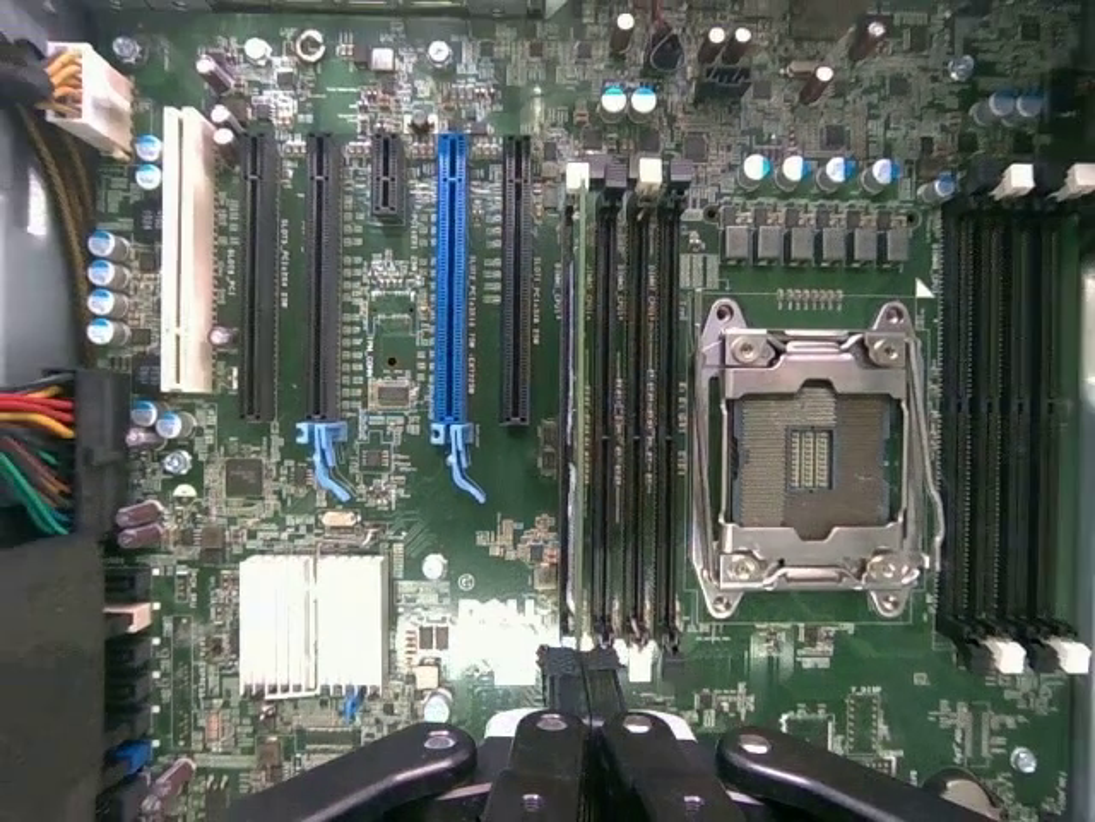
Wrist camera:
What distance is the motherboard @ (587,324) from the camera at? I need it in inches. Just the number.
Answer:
8.5
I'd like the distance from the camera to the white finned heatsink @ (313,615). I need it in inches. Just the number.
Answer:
8.2
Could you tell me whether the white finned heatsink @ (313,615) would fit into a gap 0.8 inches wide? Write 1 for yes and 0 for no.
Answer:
0
